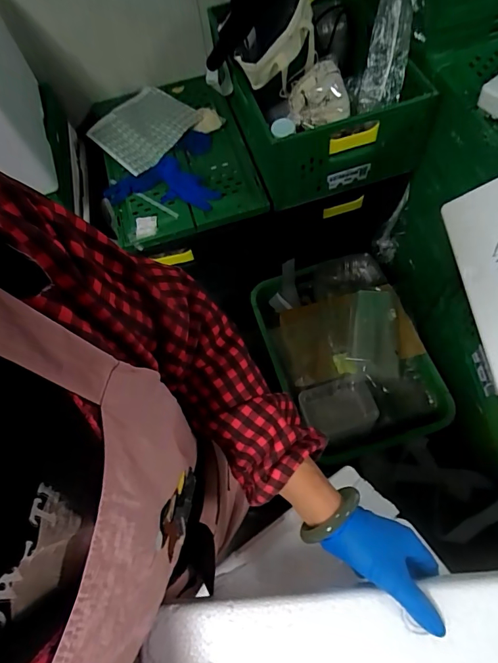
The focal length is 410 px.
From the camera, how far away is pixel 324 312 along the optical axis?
1011 mm

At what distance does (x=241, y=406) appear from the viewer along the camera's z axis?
15.78 inches

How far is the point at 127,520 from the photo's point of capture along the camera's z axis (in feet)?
0.841

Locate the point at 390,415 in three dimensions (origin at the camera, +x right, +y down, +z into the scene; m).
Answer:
(0.346, 0.206, 1.003)

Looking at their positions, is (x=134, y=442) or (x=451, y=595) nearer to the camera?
(x=134, y=442)

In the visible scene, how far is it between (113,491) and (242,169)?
0.864 meters

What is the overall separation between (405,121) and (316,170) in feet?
0.622

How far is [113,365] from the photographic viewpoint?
0.259 meters

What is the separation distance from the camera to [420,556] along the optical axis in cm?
39.8

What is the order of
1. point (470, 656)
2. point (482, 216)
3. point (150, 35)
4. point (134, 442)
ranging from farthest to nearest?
point (150, 35) → point (482, 216) → point (470, 656) → point (134, 442)

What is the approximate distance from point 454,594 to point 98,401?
351 millimetres

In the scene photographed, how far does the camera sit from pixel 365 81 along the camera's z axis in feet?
2.703

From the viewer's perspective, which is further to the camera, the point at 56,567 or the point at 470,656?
the point at 470,656

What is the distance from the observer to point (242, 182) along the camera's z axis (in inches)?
37.66

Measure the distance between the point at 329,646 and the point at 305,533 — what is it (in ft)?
0.297

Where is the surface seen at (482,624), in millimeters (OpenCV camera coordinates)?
(200, 251, 352)

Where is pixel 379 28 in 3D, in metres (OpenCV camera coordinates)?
(0.243, -0.566, 0.766)

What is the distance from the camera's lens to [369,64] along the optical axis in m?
0.810

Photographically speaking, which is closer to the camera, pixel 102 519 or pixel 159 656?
pixel 102 519

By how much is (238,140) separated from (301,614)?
97.2cm

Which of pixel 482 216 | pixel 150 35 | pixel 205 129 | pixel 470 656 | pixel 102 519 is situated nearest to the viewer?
pixel 102 519

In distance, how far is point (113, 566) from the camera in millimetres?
248

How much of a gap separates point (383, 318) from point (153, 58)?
0.975 meters
